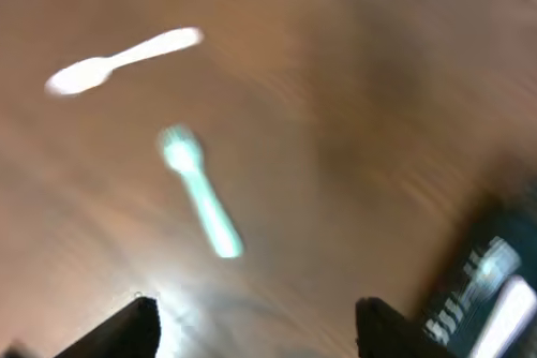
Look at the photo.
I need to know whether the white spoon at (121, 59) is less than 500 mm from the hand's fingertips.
Yes.
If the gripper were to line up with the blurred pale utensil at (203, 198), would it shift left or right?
Left.
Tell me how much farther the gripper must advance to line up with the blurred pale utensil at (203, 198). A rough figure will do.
~272 mm.
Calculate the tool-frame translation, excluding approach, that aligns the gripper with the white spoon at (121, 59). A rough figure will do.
150 mm to the left; 35 mm up.
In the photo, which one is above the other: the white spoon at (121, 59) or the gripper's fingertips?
The white spoon at (121, 59).
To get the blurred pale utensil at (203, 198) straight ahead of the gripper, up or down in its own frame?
Down.
